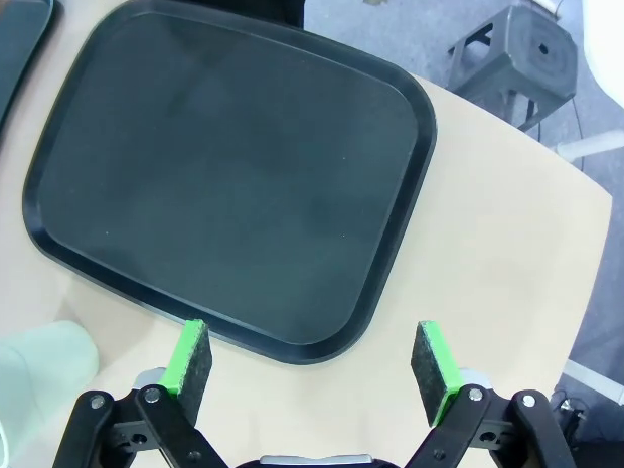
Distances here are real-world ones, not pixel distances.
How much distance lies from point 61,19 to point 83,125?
15.2 cm

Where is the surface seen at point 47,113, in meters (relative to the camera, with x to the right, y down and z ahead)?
(-0.269, -0.124, 0.287)

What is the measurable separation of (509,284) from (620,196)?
4.863 ft

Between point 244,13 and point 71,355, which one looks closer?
point 71,355

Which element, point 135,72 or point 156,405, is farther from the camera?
point 135,72

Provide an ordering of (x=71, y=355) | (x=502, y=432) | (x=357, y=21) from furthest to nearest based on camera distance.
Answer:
(x=357, y=21) → (x=71, y=355) → (x=502, y=432)

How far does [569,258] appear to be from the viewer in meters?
0.310

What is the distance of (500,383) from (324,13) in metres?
1.277

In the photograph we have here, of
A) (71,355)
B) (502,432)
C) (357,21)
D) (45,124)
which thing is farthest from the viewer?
(357,21)

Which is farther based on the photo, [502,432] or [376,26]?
[376,26]

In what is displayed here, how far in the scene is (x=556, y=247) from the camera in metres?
0.309

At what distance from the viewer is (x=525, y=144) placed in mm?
306

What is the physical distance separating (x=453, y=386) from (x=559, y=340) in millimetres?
315

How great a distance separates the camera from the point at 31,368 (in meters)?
0.185

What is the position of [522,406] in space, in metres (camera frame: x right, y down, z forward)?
(0.058, 0.048, 0.081)

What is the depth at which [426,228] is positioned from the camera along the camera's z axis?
0.303 meters

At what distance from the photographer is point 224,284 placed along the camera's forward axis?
0.293 m

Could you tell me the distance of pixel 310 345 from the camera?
0.966ft

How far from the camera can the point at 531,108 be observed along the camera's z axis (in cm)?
100.7

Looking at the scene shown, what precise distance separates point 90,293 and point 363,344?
0.254 metres

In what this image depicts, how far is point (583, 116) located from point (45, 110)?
1723mm

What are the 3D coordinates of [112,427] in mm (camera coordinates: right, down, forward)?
(-55, 52, 79)

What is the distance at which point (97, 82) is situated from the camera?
28.6 cm
